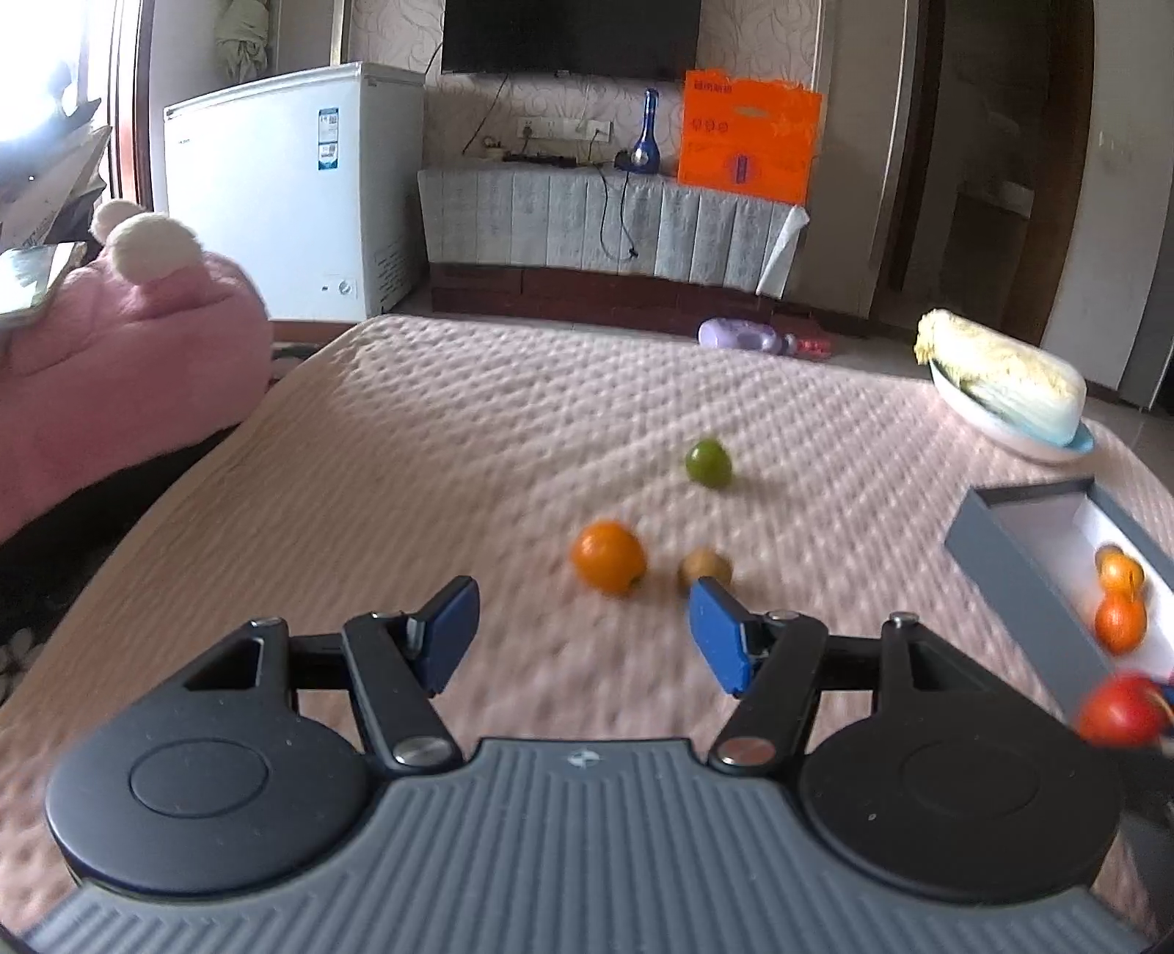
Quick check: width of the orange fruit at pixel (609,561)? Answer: Close to 3.3 cm.
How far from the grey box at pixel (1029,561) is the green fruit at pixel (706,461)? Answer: The distance is about 19.5 cm.
